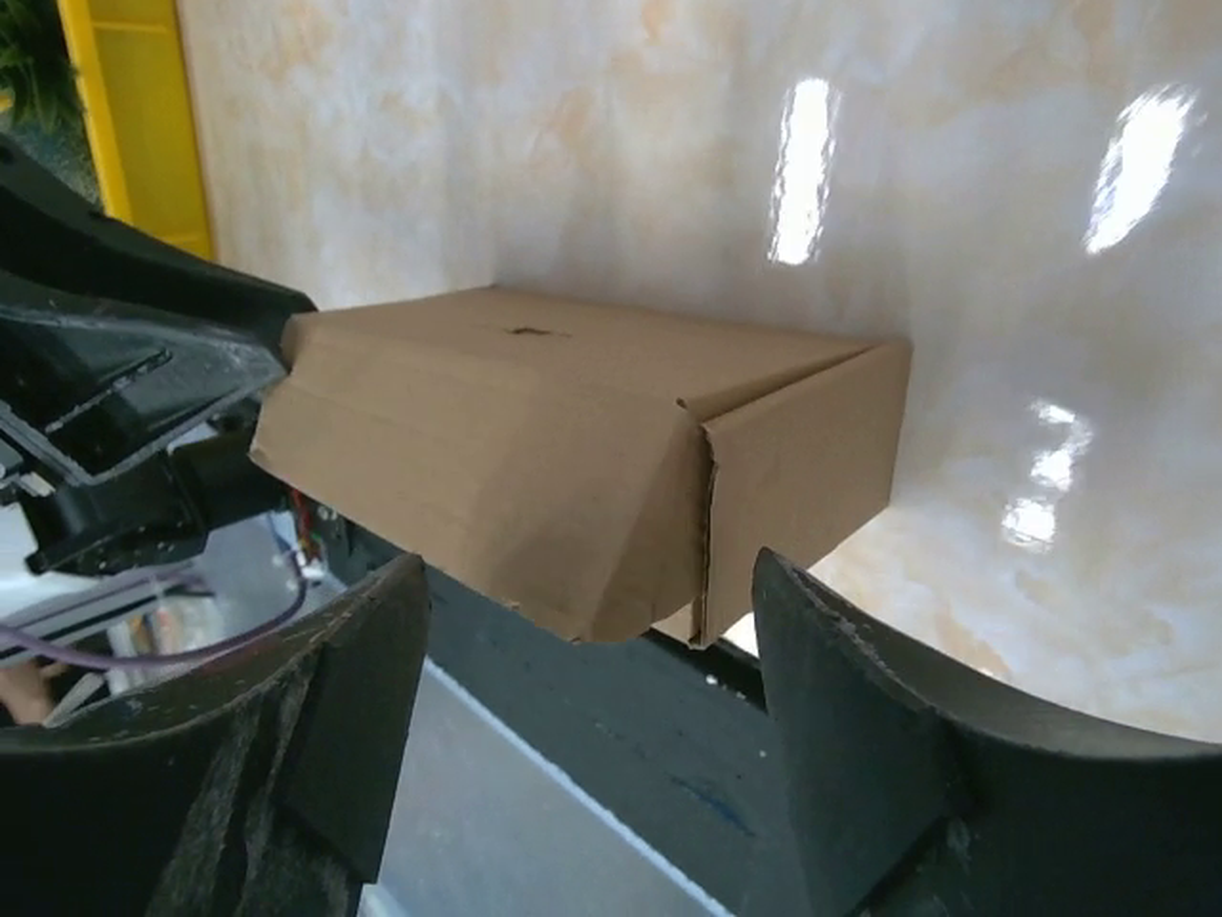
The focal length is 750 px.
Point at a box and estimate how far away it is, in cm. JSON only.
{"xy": [596, 463], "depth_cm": 14.7}
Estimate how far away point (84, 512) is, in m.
0.429
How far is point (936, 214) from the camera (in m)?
0.188
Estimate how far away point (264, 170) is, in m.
0.437
